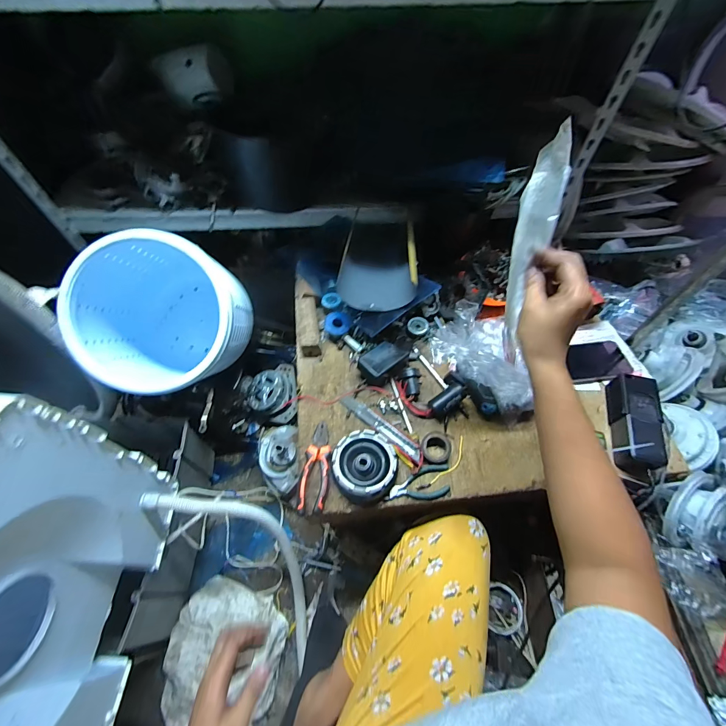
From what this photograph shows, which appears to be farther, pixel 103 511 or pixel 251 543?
pixel 251 543

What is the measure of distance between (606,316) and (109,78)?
123.0 centimetres

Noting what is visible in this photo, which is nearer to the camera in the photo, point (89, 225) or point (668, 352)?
point (668, 352)

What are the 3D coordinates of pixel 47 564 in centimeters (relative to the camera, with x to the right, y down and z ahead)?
(-36.2, 23.2, 40.1)

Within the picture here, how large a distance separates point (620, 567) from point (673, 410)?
0.541 metres

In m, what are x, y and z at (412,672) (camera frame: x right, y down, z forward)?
(0.065, 0.413, 0.467)

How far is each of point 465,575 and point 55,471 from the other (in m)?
0.553

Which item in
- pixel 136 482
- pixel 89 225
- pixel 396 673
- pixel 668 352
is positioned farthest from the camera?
pixel 89 225

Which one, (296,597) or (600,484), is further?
(296,597)

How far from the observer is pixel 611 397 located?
63.5cm

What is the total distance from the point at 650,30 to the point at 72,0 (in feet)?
2.928

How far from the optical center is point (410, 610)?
51.3 cm

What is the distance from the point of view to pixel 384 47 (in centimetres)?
75.0

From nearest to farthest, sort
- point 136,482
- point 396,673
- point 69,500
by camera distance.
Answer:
1. point 69,500
2. point 396,673
3. point 136,482

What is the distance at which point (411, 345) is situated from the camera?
70.8cm

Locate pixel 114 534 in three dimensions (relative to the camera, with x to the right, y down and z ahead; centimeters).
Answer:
(-35.2, 24.3, 49.6)

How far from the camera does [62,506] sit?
1.334 ft

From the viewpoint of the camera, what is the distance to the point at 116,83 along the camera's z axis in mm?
767

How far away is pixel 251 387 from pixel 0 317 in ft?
1.657

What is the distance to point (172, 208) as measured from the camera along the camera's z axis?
2.568ft

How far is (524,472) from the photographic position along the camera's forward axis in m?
0.581

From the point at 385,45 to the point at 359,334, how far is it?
624 mm

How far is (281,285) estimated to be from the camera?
98.3 cm
